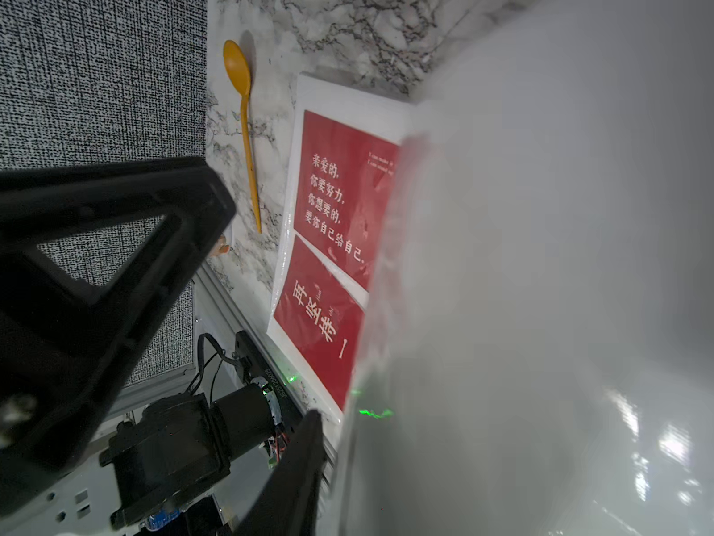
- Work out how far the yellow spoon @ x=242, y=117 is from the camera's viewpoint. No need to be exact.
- The depth is 0.31 m.
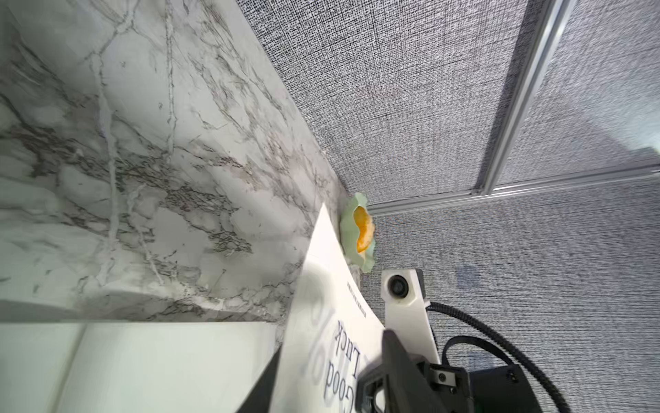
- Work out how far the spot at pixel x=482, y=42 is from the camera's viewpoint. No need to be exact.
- The depth is 0.41 m.
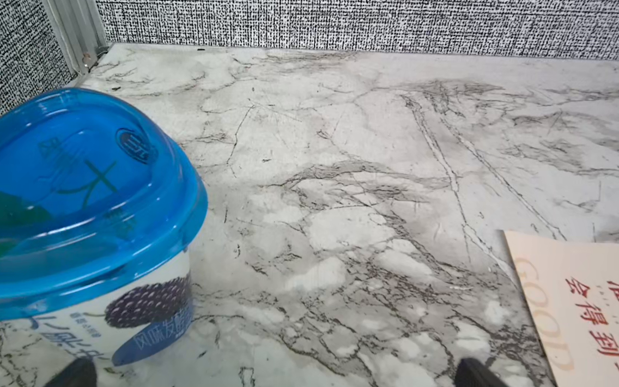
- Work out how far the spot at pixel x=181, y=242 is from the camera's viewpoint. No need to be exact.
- The depth is 0.12 m.
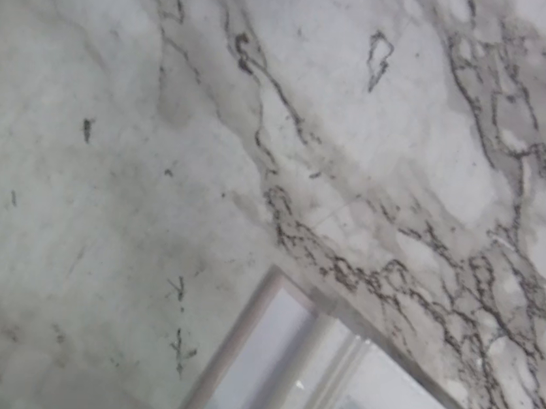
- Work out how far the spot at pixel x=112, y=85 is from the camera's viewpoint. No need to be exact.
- The depth is 0.09 m.
